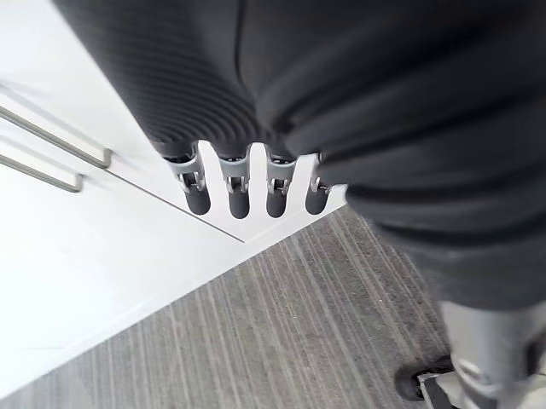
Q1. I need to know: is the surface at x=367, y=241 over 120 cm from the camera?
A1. no

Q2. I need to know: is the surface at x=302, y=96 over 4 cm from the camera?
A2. yes

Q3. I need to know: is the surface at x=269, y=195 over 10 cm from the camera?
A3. yes

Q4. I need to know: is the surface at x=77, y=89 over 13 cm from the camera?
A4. yes

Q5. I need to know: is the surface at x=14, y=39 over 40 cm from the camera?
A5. no

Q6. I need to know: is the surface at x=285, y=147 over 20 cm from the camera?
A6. no

